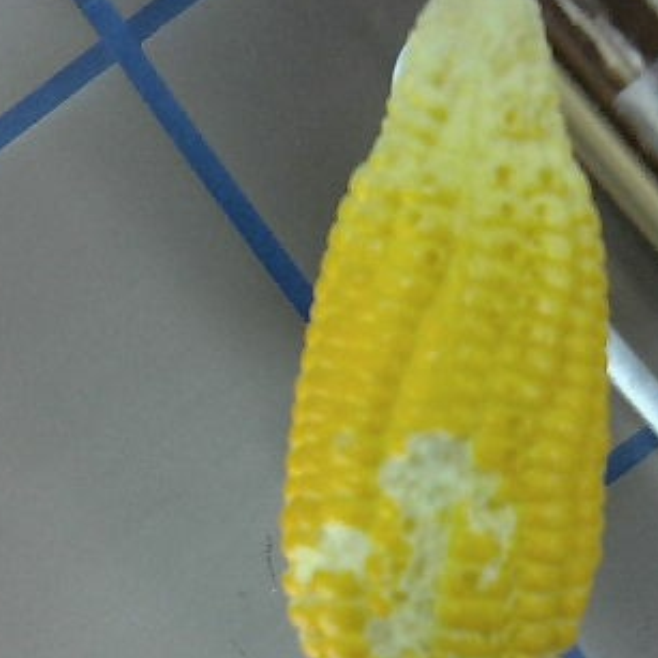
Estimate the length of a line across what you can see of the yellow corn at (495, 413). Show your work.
Real span ≈ 4.5 cm
Endpoints: (297, 398), (607, 422)
Span in the image = √((607 - 297)² + (422 - 398)²) = 311 px
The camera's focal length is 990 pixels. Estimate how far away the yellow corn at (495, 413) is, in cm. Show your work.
Distance from the camera = focal length × real span / span in the image = 990 × 4.5 / 311 = 14.3 cm
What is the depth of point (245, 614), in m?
0.392
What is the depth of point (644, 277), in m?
0.390
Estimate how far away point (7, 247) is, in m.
0.387
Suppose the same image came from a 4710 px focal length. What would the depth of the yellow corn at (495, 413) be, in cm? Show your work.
Distance from the camera = focal length × real span / span in the image = 4710 × 4.5 / 311 = 68.2 cm
